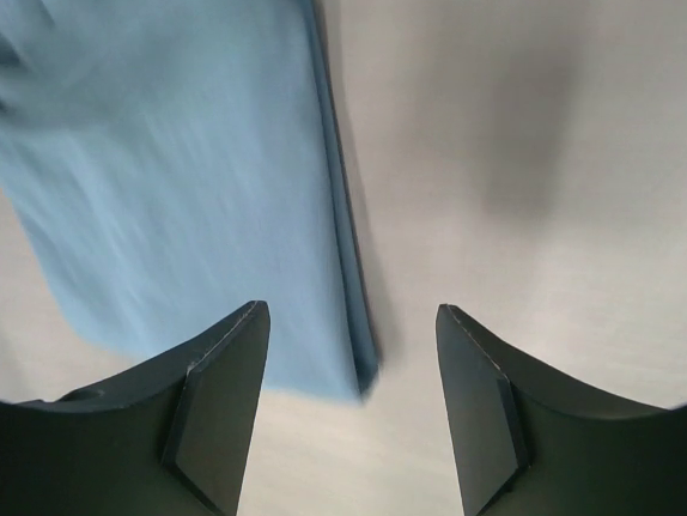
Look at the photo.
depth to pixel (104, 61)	8.9 in
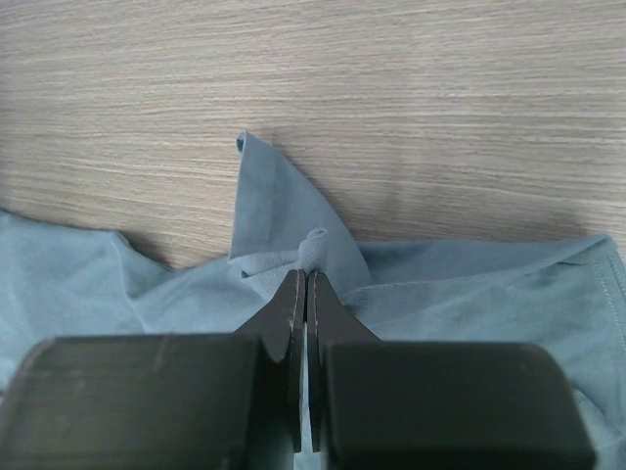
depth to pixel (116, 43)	13.0 in
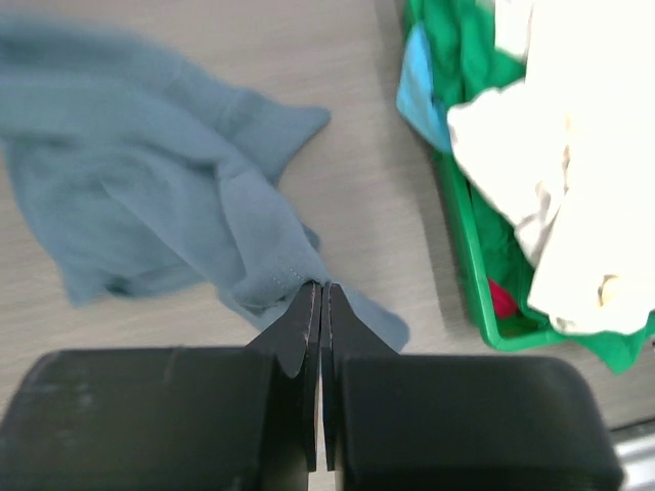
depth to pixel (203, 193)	13.8 in
